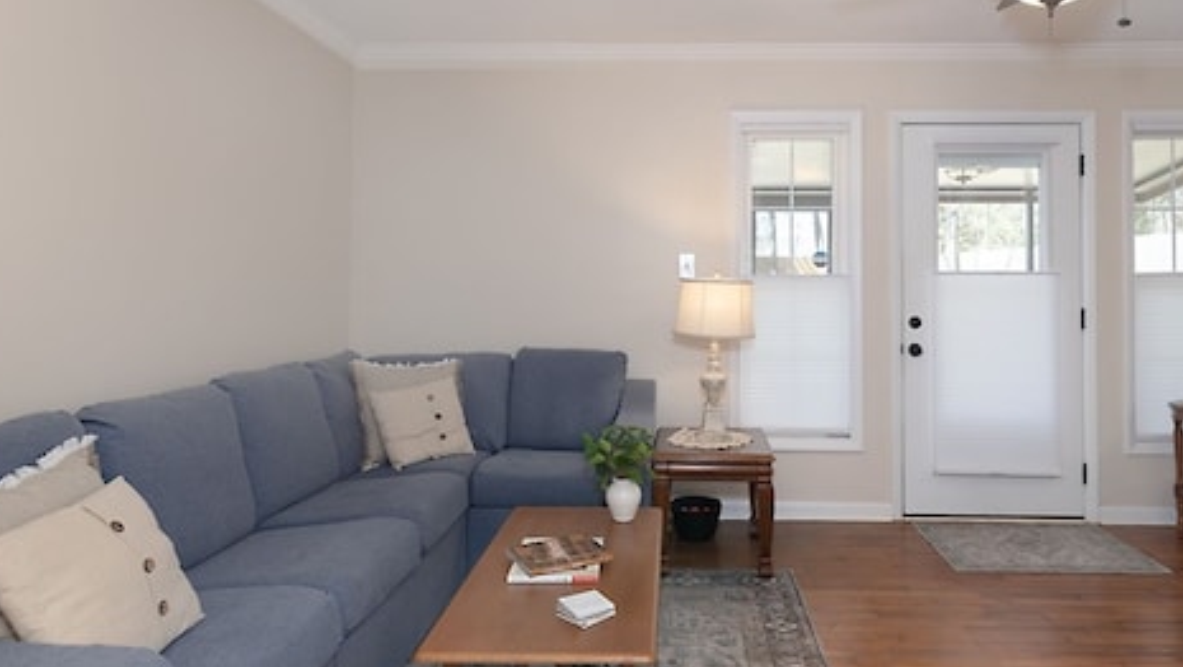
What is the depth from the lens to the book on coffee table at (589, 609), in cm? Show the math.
Opposite edges: (558, 617), (612, 601)
True size across the view ≈ 14.3 cm
Apparent size = sqrt((612 - 558)^2 + (617 - 601)^2) = 56 px
Focal length ≈ 830 px
Depth = focal length * true size / apparent size = 830 * 14.3 / 56 = 211.9 cm
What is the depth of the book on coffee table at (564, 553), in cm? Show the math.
Opposite edges: (510, 559), (607, 547)
True size across the view ≈ 28.9 cm
Apparent size = sqrt((607 - 510)^2 + (559 - 547)^2) = 98 px
Depth = focal length * true size / apparent size = 830 * 28.9 / 98 = 244.8 cm
